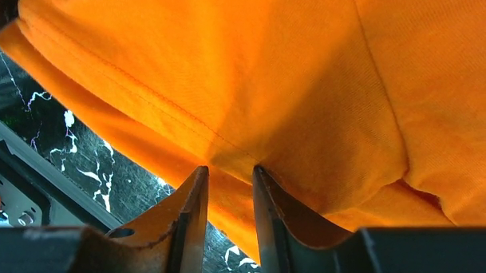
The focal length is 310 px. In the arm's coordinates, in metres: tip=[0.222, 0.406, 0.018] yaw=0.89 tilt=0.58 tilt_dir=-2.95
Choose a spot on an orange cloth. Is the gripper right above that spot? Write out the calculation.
Orange cloth: at (322, 61)
Spot straight below the gripper: (230, 174)
Gap right in the image ≈ 0.035 m
Gap up in the image ≈ 0.058 m
Image right, in the arm's axes = (cos(yaw), sin(yaw)) = (cos(0.89), sin(0.89)) = (0.629, 0.777)
Image up, in the arm's axes = (-sin(yaw), cos(yaw)) = (-0.777, 0.629)
Move = gap right * image right + gap up * image up = 0.035 * (0.629, 0.777) + 0.058 * (-0.777, 0.629) = (-0.023, 0.064) m
Goal = tip + move = (0.222, 0.406) + (-0.023, 0.064) = (0.199, 0.470) m
Distance to move = sqrt((-0.023)^2 + 0.064^2) = 0.068 m
Lined up (within 0.02 m)? 0.068 >= 0.02, so no
